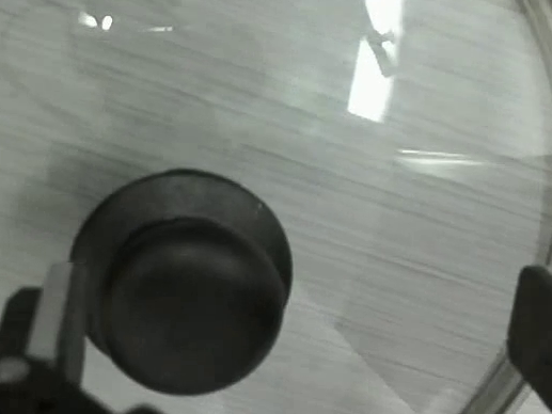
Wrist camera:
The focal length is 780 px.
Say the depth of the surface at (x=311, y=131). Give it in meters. 0.24 m.
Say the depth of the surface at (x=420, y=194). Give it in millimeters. 248 mm.
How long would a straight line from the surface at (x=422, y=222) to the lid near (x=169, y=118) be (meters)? 0.08 m.
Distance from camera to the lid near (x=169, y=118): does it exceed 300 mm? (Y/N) N.
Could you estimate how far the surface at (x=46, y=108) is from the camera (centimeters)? 22 cm.
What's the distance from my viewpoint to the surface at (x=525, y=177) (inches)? 10 in.
